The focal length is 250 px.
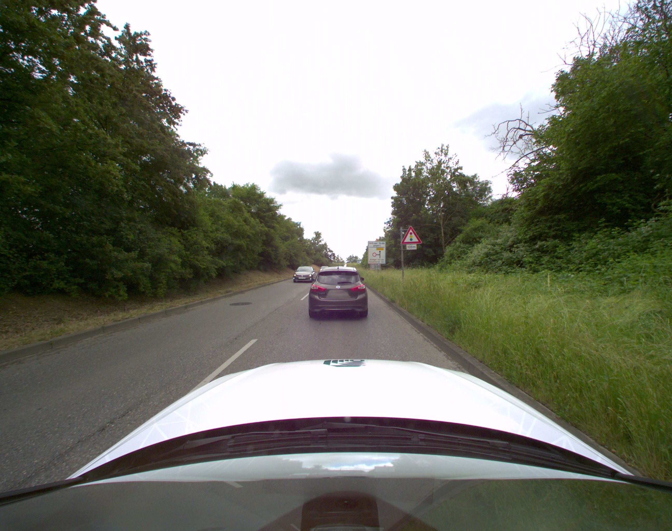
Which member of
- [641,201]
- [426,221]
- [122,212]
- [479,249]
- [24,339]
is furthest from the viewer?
[426,221]

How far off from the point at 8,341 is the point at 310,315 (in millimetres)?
6008

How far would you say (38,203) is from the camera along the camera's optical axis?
20.4 ft

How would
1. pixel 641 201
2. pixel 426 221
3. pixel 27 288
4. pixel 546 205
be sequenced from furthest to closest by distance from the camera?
pixel 426 221, pixel 546 205, pixel 641 201, pixel 27 288

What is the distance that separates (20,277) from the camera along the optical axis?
5.92m

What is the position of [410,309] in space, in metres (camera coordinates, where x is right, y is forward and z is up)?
(2.07, 7.48, -1.35)

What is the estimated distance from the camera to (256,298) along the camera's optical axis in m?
11.6

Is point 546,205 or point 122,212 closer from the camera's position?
point 122,212

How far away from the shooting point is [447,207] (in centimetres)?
3025

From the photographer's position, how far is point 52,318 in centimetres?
625

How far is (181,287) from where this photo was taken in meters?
11.9

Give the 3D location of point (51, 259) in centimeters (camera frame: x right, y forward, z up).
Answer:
(-805, 700, 13)

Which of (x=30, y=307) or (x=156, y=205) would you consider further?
(x=156, y=205)

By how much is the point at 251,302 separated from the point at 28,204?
260 inches

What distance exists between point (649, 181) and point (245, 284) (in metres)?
21.9

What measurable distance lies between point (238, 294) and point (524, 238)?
15547mm

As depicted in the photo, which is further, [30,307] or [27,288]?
[27,288]

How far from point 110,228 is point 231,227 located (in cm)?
658

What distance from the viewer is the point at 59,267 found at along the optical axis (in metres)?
6.81

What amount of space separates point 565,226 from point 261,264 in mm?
24403

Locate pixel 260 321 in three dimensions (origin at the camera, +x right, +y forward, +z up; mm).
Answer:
(-2215, 6975, -1584)

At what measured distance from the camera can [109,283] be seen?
810 cm

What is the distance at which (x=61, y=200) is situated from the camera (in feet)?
21.4
